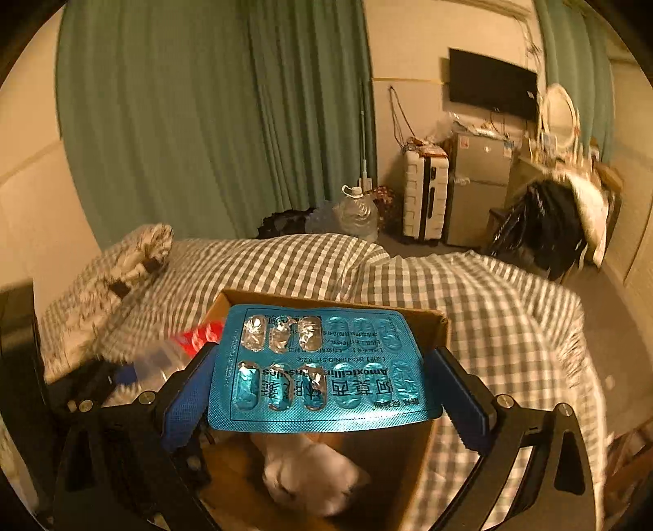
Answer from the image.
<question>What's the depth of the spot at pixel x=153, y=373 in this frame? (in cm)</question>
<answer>13.7 centimetres</answer>
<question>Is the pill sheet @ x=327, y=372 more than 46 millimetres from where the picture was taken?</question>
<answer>yes</answer>
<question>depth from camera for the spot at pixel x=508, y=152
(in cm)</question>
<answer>114.2 centimetres</answer>
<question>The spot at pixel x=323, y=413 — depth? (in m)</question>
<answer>0.086 metres</answer>
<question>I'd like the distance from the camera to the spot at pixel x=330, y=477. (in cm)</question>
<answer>14.5 centimetres</answer>
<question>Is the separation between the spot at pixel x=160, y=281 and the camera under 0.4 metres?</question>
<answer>no</answer>
